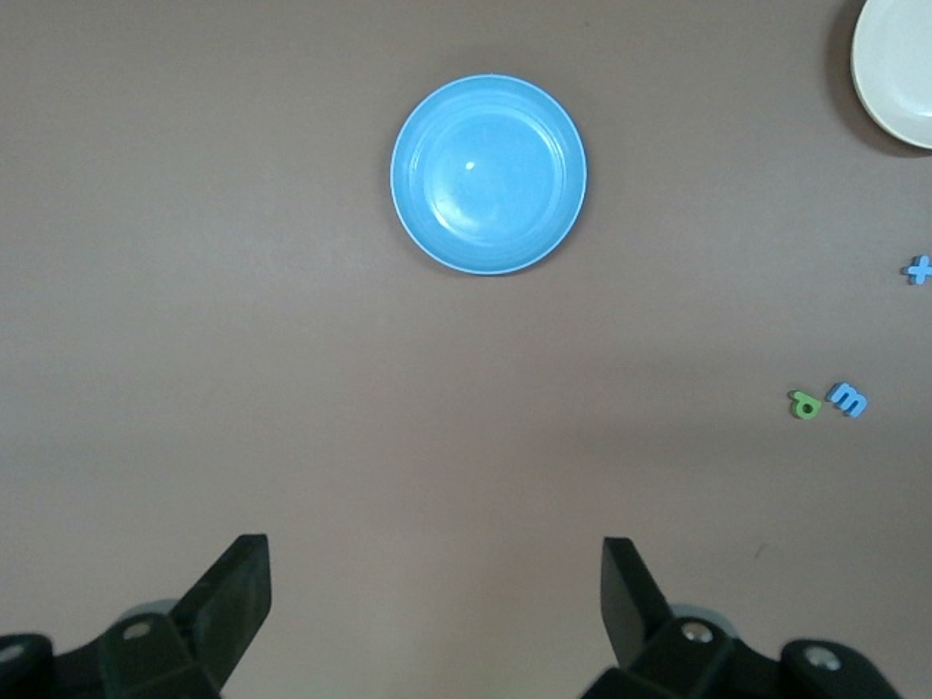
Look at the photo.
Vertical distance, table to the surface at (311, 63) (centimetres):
0
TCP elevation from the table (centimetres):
46
